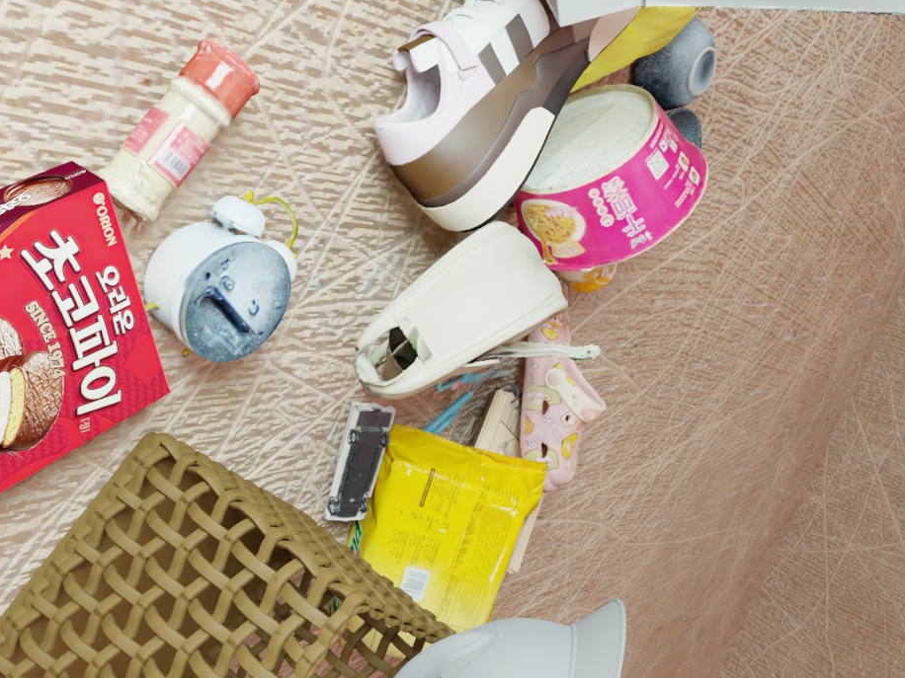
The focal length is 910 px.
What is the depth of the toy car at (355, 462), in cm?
79.4
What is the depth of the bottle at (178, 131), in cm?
52.0
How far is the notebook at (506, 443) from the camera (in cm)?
99.9
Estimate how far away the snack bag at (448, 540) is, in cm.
84.9
